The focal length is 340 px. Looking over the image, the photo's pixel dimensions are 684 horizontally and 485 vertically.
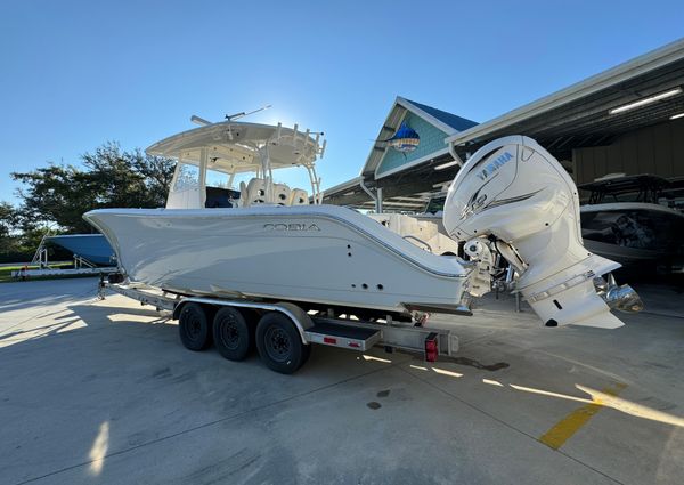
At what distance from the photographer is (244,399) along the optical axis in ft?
10.1

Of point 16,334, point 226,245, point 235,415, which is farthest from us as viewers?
point 16,334

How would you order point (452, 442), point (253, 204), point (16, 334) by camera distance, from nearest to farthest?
1. point (452, 442)
2. point (253, 204)
3. point (16, 334)

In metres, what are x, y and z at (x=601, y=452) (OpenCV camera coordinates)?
(1.70, 1.38, 2.23)

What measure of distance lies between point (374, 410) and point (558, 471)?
4.30 feet

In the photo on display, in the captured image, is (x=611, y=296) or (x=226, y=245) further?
(x=226, y=245)

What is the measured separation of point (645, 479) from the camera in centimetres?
196

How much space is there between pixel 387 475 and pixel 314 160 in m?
4.57

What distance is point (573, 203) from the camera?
10.9 feet

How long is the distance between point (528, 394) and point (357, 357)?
1831 millimetres

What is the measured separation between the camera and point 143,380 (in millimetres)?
3578

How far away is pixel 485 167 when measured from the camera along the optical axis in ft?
10.9

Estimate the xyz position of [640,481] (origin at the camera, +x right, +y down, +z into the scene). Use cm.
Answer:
(171, 137, 195)

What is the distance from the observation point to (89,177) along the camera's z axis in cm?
2208

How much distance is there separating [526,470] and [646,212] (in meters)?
8.49

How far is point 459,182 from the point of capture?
3.55 m

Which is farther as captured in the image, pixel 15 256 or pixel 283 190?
pixel 15 256

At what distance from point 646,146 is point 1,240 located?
41.9 m

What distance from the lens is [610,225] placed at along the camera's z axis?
807 centimetres

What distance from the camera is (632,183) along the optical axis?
9.06m

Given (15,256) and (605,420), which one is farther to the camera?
(15,256)

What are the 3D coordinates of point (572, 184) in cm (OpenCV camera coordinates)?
(223, -56, 328)

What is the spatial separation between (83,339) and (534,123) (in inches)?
413
